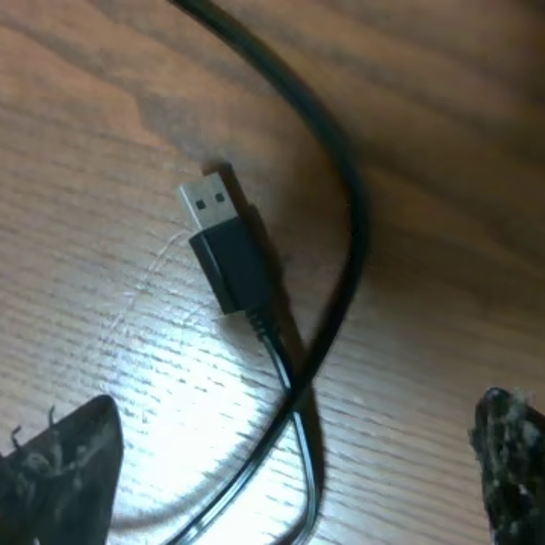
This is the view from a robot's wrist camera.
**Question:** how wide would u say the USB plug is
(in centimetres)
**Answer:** 1.5 cm

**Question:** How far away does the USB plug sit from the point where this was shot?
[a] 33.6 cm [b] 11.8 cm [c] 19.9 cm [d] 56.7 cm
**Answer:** [b]

